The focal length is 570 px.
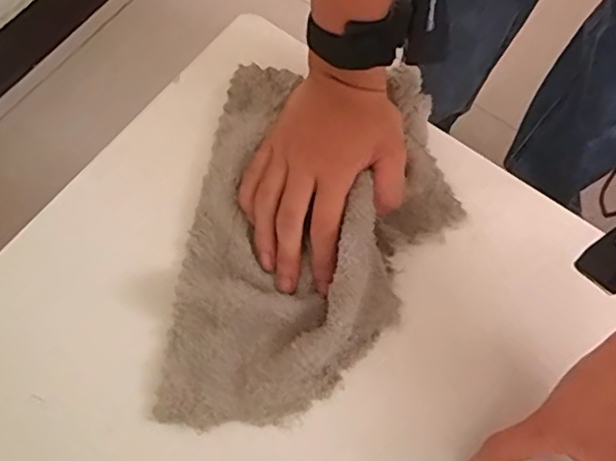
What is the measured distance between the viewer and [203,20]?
1.083 meters

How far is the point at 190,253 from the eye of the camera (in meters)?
0.395

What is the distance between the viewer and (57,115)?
98.4 cm

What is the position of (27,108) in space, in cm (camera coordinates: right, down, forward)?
(-48.2, -20.9, 97.7)

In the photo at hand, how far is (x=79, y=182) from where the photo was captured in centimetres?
41.8

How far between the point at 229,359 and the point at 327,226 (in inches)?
4.30

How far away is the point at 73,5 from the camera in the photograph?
99.9cm

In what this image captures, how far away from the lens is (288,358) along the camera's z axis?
365 mm

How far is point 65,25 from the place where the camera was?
1.004 m

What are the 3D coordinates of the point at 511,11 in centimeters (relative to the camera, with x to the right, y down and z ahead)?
(24.2, -26.1, 67.8)

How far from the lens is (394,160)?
40.4cm

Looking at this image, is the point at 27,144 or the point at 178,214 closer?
the point at 178,214

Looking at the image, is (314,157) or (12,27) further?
(12,27)

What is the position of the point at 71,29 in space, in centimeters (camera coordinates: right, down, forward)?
(-42.6, -36.2, 102.3)

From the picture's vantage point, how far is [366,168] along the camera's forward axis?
0.404m

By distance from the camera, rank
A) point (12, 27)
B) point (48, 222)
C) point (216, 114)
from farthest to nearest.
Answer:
point (12, 27) → point (216, 114) → point (48, 222)

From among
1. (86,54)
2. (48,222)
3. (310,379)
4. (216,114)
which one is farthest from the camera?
(86,54)

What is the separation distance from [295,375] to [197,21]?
88.9cm

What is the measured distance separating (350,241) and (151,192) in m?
0.162

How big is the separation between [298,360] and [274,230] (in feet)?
0.287

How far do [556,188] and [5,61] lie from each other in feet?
2.850

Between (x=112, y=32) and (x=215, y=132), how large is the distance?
72.0 centimetres
